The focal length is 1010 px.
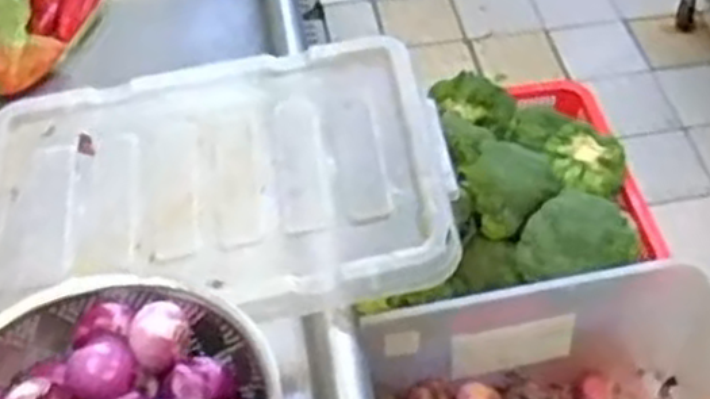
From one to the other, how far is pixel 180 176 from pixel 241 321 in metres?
0.21

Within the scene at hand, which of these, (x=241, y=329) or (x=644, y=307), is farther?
(x=644, y=307)

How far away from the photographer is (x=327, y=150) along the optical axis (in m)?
0.95

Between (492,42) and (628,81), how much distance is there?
0.34 m

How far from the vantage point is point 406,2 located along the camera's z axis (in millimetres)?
2413

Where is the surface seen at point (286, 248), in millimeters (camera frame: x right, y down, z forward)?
(-57, 41, 876)

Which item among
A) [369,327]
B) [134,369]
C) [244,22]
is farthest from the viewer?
[244,22]

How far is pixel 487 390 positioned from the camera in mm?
1013

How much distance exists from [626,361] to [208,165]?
1.631 feet

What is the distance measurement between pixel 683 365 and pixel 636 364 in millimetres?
51

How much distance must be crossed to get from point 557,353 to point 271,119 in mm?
383

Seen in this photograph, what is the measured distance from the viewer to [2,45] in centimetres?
105.3

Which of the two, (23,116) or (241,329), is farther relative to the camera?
(23,116)

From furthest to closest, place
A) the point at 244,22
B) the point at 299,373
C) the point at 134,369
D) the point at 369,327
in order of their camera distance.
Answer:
the point at 244,22, the point at 369,327, the point at 299,373, the point at 134,369

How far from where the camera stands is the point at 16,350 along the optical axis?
809 millimetres

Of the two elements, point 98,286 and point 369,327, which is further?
point 369,327

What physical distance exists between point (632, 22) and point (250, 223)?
1.67m

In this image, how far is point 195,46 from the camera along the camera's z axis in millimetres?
1186

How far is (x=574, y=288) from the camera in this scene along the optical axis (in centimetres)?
98.6

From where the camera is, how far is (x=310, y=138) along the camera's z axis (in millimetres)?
961

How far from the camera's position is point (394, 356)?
100.0 cm

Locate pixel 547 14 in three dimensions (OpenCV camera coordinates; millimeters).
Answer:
(472, -455, 2428)

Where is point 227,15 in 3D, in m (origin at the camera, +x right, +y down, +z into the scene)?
(-0.144, -0.213, 1.187)
